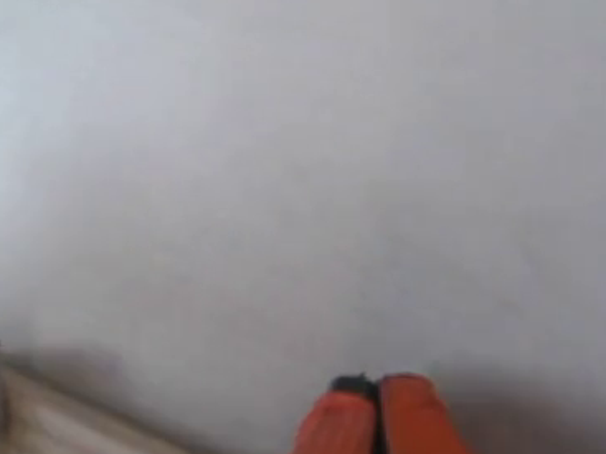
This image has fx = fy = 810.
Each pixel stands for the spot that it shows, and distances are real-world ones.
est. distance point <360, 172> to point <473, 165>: 19 mm.
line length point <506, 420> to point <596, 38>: 60 mm.
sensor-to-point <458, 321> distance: 127 mm.
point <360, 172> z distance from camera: 135 mm.
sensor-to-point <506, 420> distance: 123 mm.
